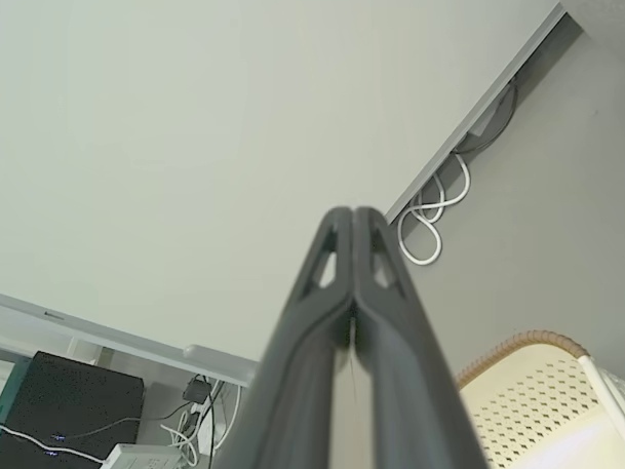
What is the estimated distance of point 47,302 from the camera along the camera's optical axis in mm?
928

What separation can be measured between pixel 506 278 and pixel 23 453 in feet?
5.840

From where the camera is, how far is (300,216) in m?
0.859

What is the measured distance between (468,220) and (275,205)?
319 mm

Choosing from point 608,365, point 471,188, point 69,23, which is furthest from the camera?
point 471,188

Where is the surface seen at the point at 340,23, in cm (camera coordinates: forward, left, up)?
(66.3, -3.6, 29.0)

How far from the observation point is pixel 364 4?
651mm

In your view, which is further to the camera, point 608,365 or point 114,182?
point 114,182

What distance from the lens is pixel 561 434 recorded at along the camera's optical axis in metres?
0.505

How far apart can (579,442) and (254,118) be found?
1.908 ft

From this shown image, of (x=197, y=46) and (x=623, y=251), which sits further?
(x=197, y=46)

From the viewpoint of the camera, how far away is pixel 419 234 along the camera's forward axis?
35.20 inches

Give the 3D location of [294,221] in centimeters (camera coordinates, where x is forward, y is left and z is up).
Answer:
(86.4, 3.3, 2.3)

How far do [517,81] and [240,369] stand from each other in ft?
2.598

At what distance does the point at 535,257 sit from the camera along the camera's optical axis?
645 mm

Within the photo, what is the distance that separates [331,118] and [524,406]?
1.550ft

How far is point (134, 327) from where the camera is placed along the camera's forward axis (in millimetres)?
988

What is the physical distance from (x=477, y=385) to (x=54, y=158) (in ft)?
2.162

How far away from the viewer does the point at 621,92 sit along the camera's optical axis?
0.608 meters

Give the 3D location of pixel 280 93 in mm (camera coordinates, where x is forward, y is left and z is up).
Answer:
(721, 48, 205)

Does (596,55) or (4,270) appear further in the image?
(4,270)

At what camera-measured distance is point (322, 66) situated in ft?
2.296

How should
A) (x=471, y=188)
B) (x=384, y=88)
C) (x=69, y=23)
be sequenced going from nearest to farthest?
(x=69, y=23), (x=384, y=88), (x=471, y=188)
